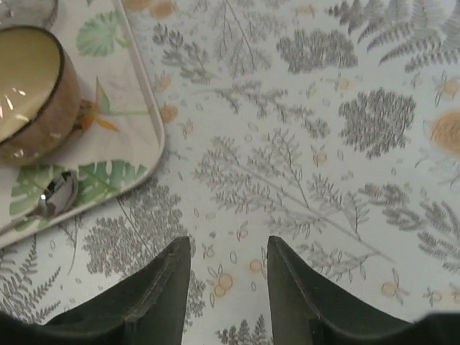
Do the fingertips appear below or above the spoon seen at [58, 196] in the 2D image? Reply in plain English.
The fingertips appear below the spoon seen at [58, 196] in the 2D image.
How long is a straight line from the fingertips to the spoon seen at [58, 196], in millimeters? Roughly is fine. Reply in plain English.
Roughly 227 mm.
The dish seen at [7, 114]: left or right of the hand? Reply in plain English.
Left, I think.
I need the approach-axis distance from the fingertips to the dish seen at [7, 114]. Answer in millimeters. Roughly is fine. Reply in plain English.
About 213 mm.
